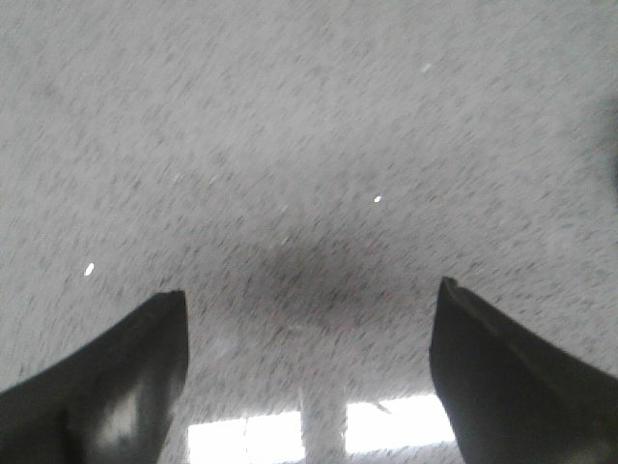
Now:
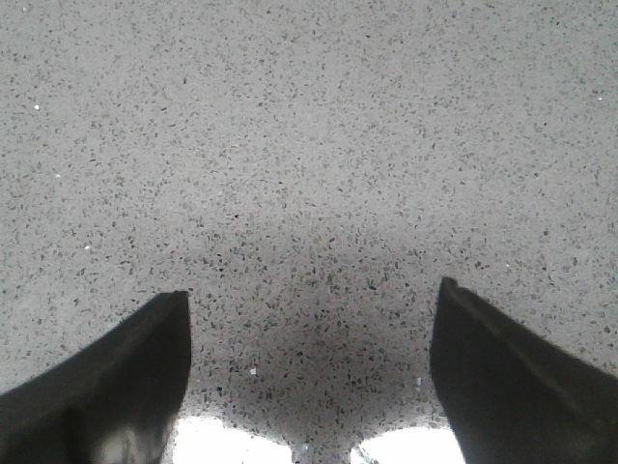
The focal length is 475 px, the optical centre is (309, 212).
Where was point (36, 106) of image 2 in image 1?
out of view
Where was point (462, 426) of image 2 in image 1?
on the gripper
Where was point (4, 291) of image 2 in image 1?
out of view
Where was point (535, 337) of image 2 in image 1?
on the gripper
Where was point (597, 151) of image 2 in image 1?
hidden
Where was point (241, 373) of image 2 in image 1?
out of view
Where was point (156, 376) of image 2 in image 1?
on the gripper
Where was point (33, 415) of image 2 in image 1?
on the gripper
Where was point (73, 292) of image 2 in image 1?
out of view
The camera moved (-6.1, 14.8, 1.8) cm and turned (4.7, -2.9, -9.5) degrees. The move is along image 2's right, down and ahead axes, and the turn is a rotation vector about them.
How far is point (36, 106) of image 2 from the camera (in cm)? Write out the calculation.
Match in image 1: out of view, so can't triangulate
Estimated depth ≈ 28.3 cm
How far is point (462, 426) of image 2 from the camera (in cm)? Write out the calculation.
Match in image 1: it moves with the camera, so can't triangulate
Estimated depth ≈ 10.1 cm
